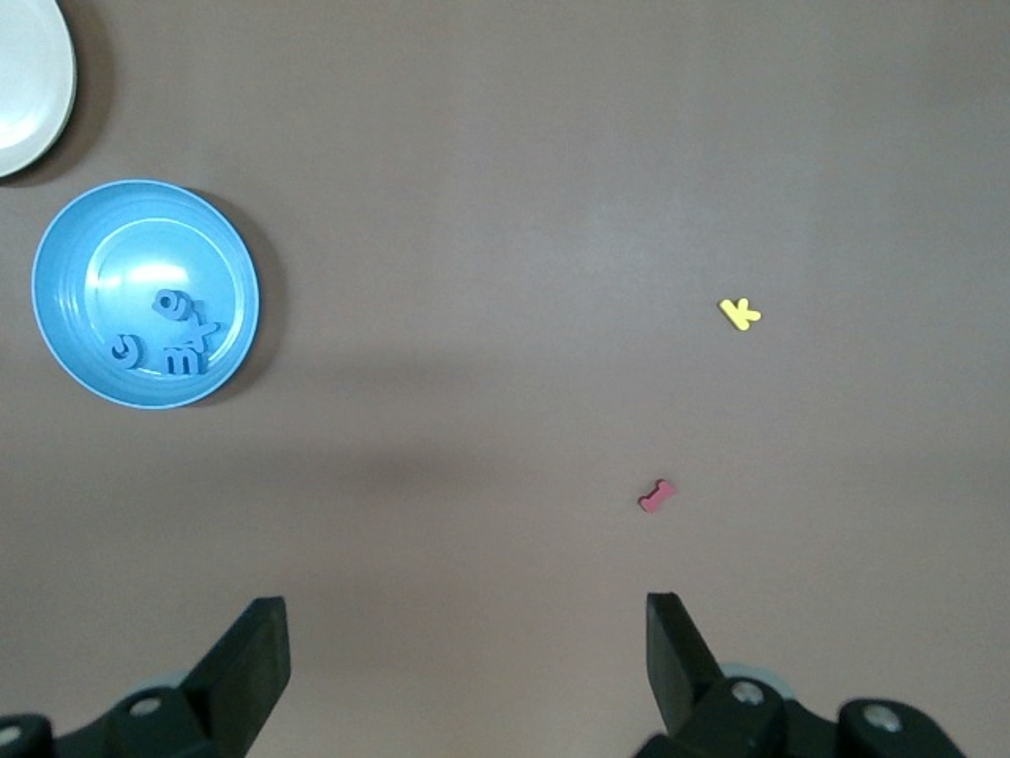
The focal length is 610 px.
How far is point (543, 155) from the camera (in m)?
0.54
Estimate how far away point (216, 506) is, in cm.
57.6
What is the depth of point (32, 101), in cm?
52.9
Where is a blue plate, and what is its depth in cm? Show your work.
Position in the image: (145, 292)
Endpoints: (145, 180), (145, 408)
Span in the image = 408 - 180 = 228 px
Actual span ≈ 19.8 cm
Depth = focal length · actual span / span in the image = 610 · 19.8 / 228 = 53.0 cm
